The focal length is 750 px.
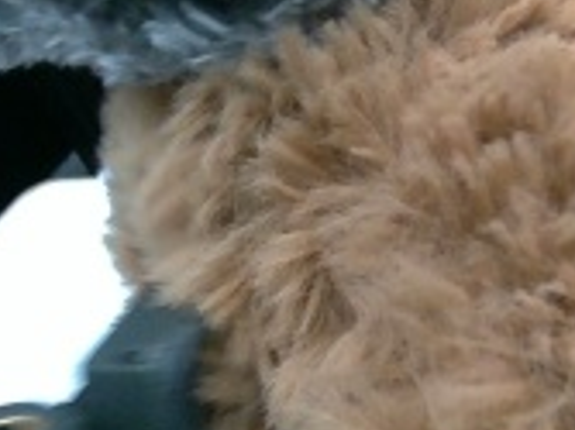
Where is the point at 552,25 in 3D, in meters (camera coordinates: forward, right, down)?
(0.077, 0.028, -0.020)

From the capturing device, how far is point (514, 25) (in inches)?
3.08

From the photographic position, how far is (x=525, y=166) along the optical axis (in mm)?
73

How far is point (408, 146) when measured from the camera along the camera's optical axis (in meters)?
0.078

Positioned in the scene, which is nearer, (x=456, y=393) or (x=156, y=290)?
(x=456, y=393)

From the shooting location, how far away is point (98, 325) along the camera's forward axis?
1.413ft

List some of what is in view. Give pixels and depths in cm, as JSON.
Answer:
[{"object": "brown plush", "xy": [531, 242], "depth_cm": 7.2}]

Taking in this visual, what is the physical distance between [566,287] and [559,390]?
0.40 inches

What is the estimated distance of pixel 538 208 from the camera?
7.2 centimetres

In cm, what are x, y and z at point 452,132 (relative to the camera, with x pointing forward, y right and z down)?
(7.6, 1.7, -0.9)

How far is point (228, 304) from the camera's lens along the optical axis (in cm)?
8.8

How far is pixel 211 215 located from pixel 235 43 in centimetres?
2.0

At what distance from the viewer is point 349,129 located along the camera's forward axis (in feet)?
0.269

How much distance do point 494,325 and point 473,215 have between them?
0.037 ft

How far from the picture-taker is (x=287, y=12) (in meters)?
0.086

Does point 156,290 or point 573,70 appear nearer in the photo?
point 573,70
